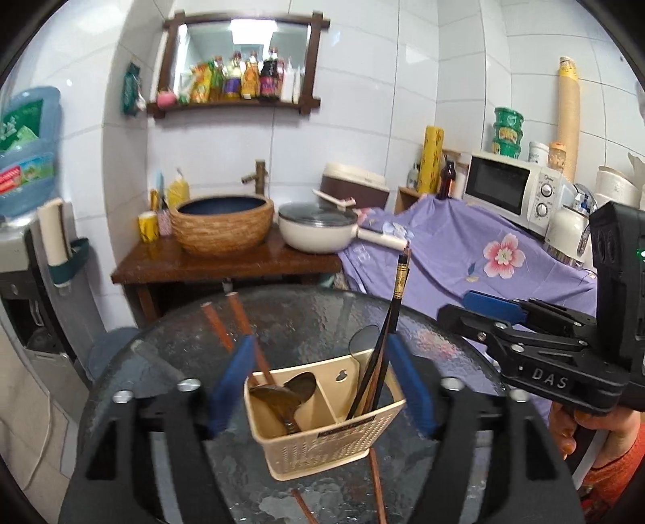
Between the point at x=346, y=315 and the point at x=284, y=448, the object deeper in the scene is the point at x=346, y=315.
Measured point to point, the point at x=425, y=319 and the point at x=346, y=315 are 19.7 centimeters apart.
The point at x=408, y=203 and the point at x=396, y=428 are 116.3 centimeters apart.
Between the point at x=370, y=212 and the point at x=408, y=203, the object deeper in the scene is the point at x=408, y=203.
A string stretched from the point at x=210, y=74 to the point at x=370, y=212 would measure 89.8 centimeters.
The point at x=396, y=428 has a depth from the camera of 30.5 centimeters.
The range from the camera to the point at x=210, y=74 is 68.6 centimeters.
